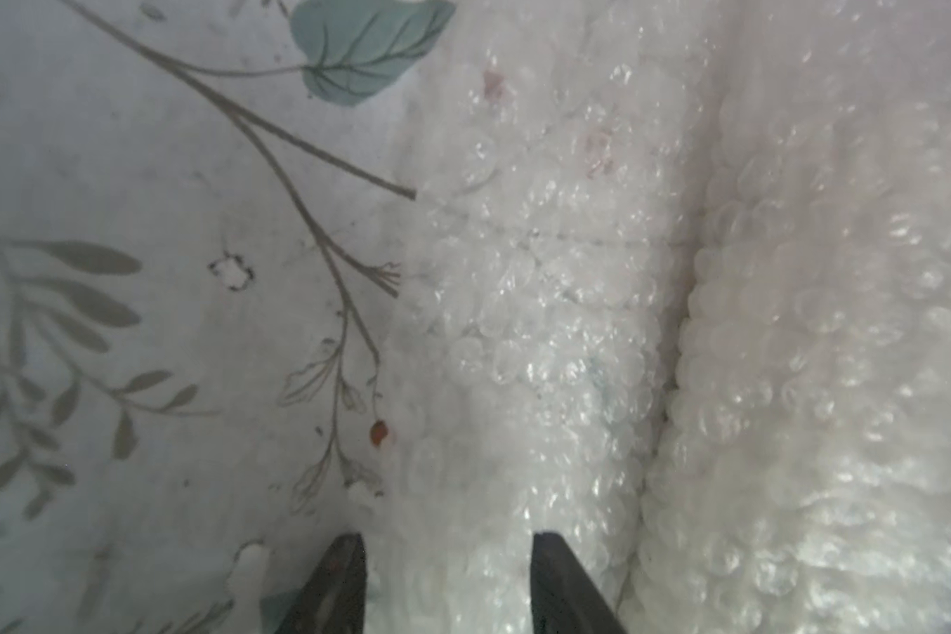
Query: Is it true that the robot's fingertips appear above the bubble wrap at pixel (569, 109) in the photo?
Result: No.
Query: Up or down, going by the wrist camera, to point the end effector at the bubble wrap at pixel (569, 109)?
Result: For the jaws to point directly at the bubble wrap at pixel (569, 109), the camera frame direction is up.
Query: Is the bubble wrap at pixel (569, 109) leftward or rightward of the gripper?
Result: Relative to the end effector, the bubble wrap at pixel (569, 109) falls on the right.
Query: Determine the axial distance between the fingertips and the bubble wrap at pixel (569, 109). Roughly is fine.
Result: To be level with the bubble wrap at pixel (569, 109), the gripper must still advance 2 inches.
